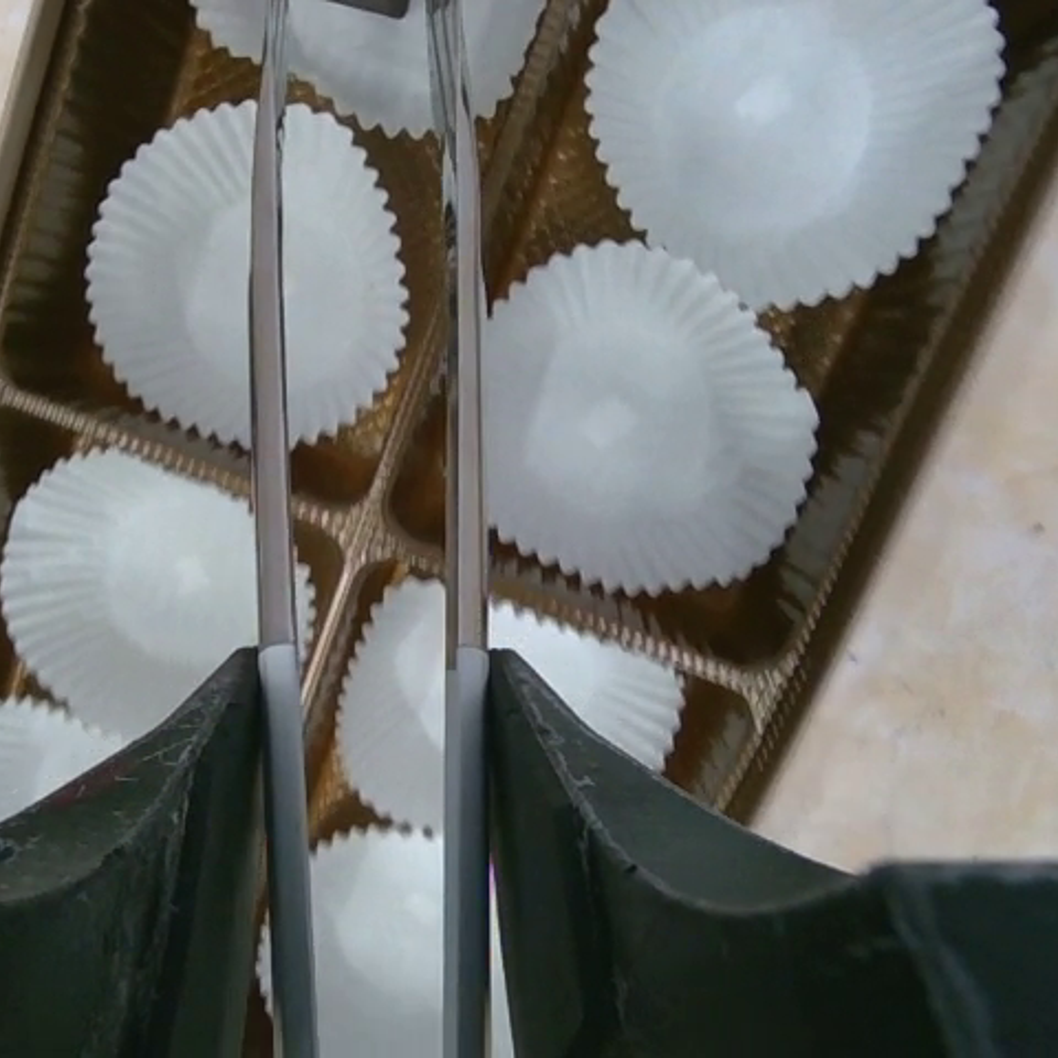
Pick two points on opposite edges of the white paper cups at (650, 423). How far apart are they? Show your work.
Real span ≈ 8.0 cm
Edges: (650, 247), (650, 594)
Span in the image = 594 − 247 = 347 px
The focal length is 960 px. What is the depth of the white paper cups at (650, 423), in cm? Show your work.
Distance = focal length × real span / span in the image = 960 × 8.0 / 347 = 22.1 cm
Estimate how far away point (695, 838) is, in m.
0.077
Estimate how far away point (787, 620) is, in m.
0.209
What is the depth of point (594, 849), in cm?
7.6
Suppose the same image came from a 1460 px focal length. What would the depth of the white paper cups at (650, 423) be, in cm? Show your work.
Distance = focal length × real span / span in the image = 1460 × 8.0 / 347 = 33.7 cm
